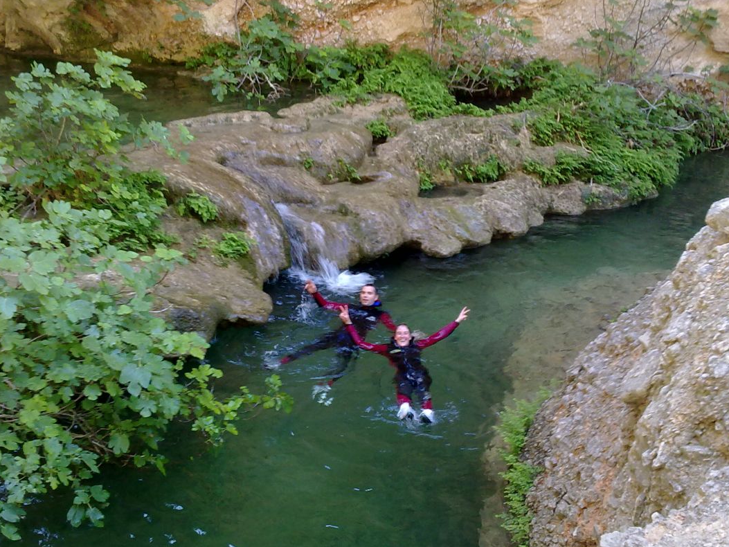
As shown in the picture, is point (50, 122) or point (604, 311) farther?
point (604, 311)

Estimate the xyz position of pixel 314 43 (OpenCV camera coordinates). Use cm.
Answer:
(-116, -532, 1599)

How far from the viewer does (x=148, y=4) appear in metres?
15.8

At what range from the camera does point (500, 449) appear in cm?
589

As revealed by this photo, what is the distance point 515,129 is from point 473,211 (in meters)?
2.79

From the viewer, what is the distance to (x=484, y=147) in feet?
40.6

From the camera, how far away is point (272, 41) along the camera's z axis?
50.0ft

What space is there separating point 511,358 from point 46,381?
15.9 ft

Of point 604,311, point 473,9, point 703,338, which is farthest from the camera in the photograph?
point 473,9

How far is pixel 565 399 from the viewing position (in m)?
5.57

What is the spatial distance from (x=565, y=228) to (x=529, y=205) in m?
0.72

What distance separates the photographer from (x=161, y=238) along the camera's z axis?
767 centimetres

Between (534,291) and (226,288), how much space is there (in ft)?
13.7

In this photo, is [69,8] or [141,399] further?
[69,8]

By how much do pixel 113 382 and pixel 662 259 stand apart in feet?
27.8

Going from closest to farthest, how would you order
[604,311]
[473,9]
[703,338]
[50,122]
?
[703,338]
[50,122]
[604,311]
[473,9]

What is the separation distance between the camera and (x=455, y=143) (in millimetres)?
12243

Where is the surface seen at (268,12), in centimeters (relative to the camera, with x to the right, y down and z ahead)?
(-219, -591, 1565)

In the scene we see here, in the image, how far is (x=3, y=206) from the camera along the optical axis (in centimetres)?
705

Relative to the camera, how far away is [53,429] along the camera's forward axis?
443 cm

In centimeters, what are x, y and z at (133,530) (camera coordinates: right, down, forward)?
(-174, 194, 511)

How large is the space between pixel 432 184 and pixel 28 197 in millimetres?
6596

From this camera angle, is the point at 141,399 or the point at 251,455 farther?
the point at 251,455
